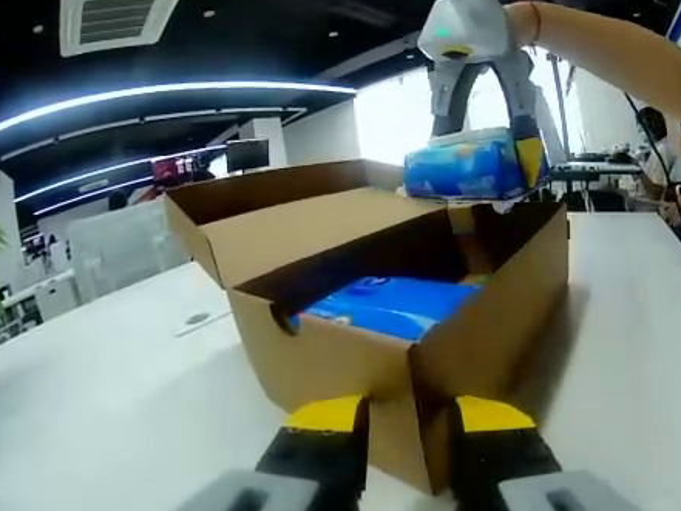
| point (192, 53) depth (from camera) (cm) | 283.9 |
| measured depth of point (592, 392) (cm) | 14.4 |
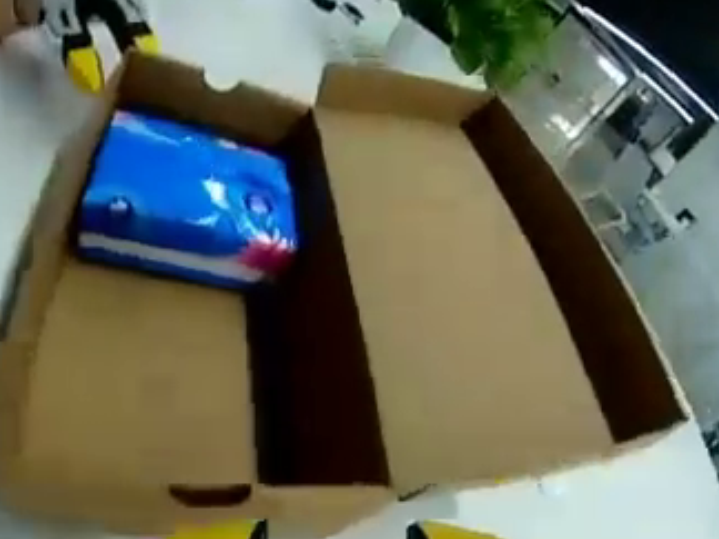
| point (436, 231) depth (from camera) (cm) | 28.6 |
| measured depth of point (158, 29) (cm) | 50.9 |
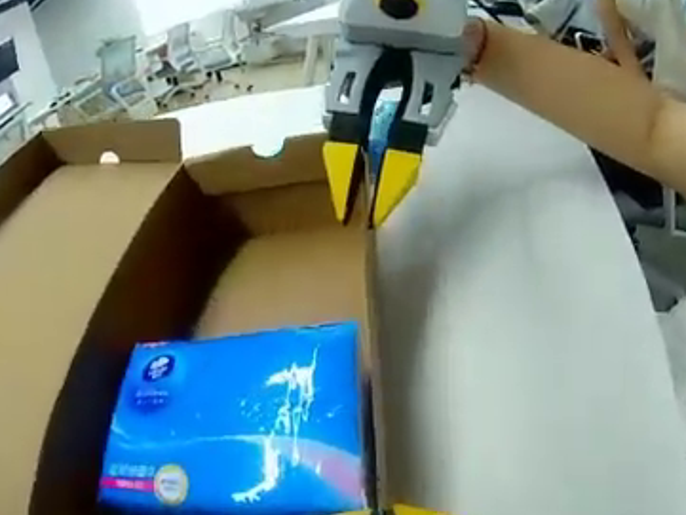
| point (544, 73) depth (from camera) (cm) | 28.8 |
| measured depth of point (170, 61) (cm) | 344.8 |
